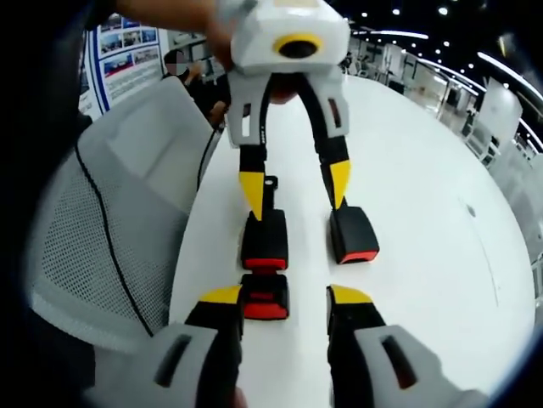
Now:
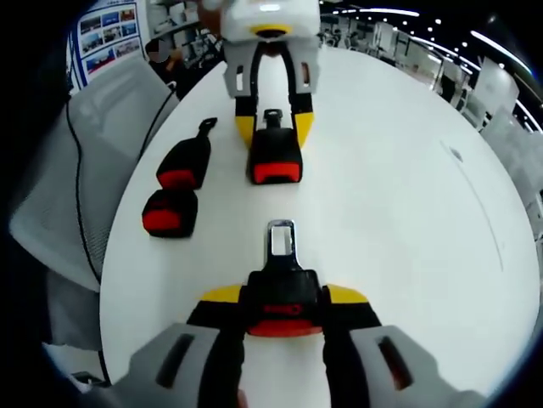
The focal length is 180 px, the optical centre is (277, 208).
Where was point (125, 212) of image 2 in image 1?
[190, 282]
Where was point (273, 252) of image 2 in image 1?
hidden
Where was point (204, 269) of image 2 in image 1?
[302, 343]
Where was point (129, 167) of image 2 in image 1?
[178, 220]
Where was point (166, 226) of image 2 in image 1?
[269, 315]
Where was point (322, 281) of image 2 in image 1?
hidden
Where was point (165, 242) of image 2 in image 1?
[255, 322]
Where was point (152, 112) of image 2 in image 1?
[192, 150]
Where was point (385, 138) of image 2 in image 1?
[421, 209]
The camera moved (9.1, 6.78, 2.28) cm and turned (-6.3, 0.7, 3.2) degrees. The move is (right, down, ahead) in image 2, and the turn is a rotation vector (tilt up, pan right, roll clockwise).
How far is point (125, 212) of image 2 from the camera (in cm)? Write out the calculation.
In image 1: (190, 282)
Lens distortion: too large to triangulate
Estimated depth ≈ 16.8 cm
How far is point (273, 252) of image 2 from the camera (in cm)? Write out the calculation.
In image 1: hidden, so can't triangulate
Estimated depth ≈ 13.5 cm
